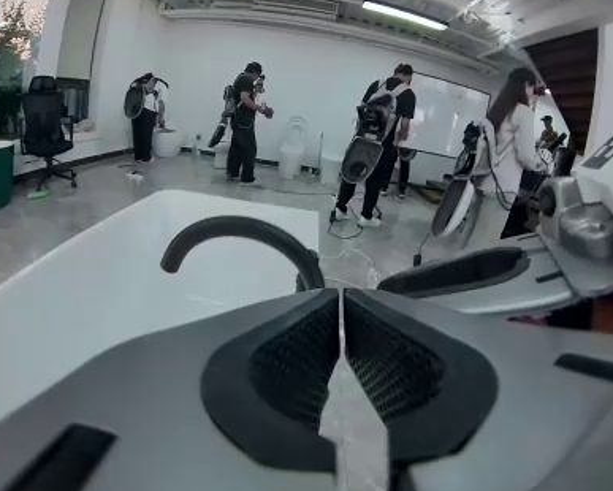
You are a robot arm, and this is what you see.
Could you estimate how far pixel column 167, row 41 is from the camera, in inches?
117.9 inches
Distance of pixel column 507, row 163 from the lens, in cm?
108.3 centimetres
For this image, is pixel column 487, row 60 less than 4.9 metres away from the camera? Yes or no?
yes
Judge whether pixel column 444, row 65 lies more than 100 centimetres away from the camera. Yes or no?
yes
